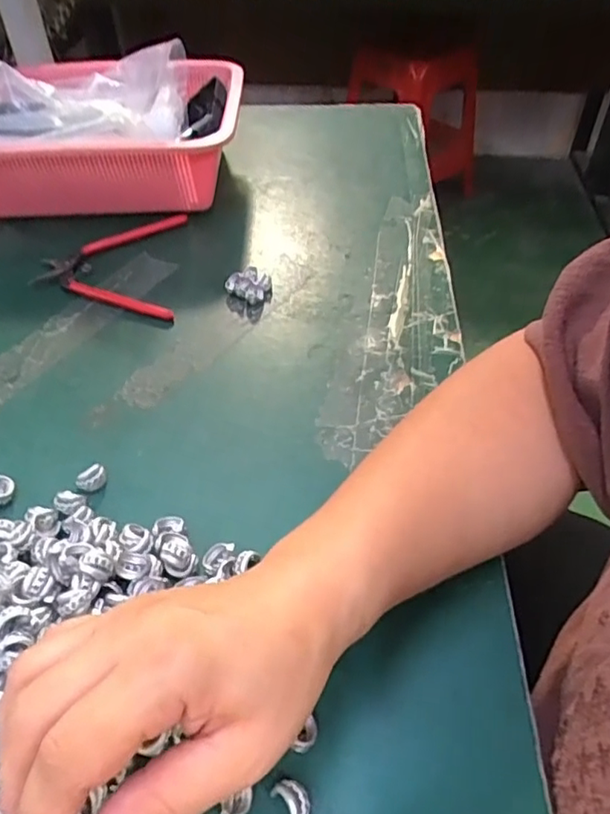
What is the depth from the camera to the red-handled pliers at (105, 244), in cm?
50.6
